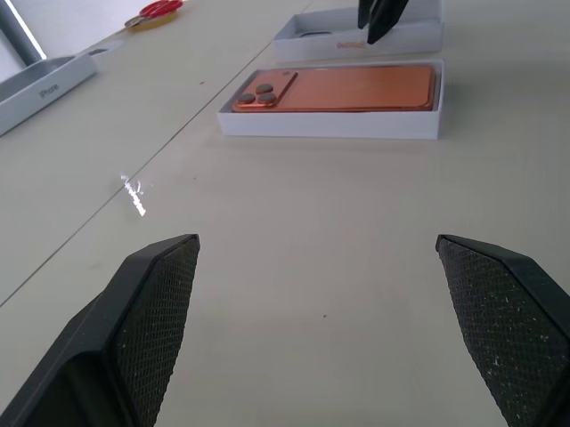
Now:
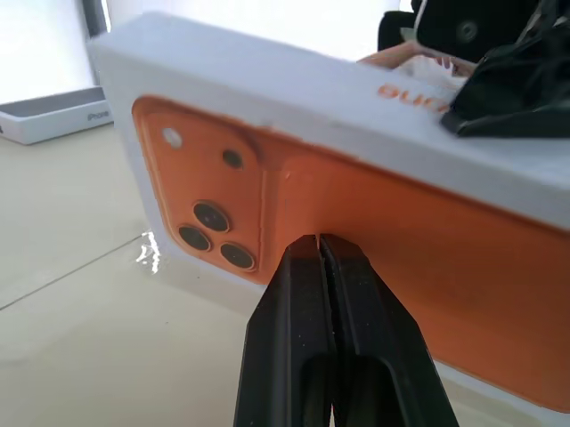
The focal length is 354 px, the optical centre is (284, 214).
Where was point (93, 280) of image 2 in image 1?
[122, 209]
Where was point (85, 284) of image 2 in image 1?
[118, 213]
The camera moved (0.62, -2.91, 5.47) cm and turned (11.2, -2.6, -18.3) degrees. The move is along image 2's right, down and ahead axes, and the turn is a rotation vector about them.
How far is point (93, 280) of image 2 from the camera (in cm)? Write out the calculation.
In image 1: (122, 209)
Lens distortion: small
Without the rotation = (122, 209) rotated by (-11.2, 2.6, 18.3) degrees = (139, 229)
Shift in y = 229 − 280 = -51 px
Pixels from centre = 229 − 214 = 15 px
Depth = (focal length × move down − pixels from centre × move ahead) ÷ shift = (354 × (-2.91) − 15 × 5.47) ÷ (-51) = (-1030.14 − 82.05) ÷ (-51) = -1112.19 ÷ (-51) = 21.8 cm
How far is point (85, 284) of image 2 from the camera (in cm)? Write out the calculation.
In image 1: (118, 213)
Lens distortion: small
Without the rotation = (118, 213) rotated by (-11.2, 2.6, 18.3) degrees = (134, 232)
Shift in y = 232 − 284 = -52 px
Pixels from centre = 232 − 214 = 18 px
Depth = (focal length × move down − pixels from centre × move ahead) ÷ shift = (354 × (-2.91) − 18 × 5.47) ÷ (-52) = (-1030.14 − 98.46) ÷ (-52) = -1128.6 ÷ (-52) = 21.7 cm
